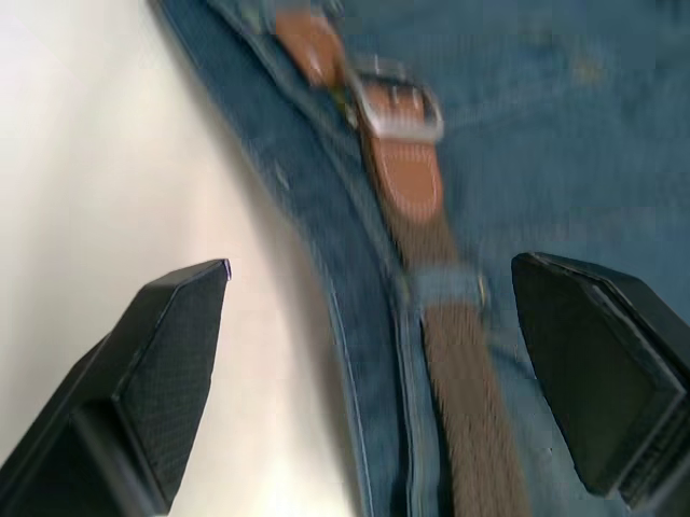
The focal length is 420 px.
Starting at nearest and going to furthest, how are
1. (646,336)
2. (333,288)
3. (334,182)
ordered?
(646,336) → (333,288) → (334,182)

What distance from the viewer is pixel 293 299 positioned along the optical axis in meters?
0.167

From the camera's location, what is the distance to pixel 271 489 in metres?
0.142

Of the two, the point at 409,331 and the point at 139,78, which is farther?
the point at 139,78

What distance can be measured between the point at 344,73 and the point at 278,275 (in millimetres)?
90

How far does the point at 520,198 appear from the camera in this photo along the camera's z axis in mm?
197

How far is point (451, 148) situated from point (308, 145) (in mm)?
66

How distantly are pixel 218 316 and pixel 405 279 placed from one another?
7.1cm

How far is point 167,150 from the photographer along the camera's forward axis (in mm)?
179

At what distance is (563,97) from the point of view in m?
0.228

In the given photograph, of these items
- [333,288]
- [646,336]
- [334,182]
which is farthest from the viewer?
[334,182]

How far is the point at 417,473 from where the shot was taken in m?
0.126

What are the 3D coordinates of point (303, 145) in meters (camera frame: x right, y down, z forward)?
(-0.018, -0.044, 0.171)

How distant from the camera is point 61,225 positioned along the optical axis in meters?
0.159

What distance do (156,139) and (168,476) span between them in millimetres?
150

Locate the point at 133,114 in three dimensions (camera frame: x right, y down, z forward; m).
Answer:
(-0.093, -0.061, 0.180)

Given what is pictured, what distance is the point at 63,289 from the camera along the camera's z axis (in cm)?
15.3

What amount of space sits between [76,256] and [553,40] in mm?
270

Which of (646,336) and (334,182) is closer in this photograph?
(646,336)

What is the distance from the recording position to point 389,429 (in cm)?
13.0

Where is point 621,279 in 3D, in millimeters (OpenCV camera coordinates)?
(47, 4, 71)

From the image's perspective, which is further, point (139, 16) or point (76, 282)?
point (139, 16)

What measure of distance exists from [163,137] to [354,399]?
5.33 inches
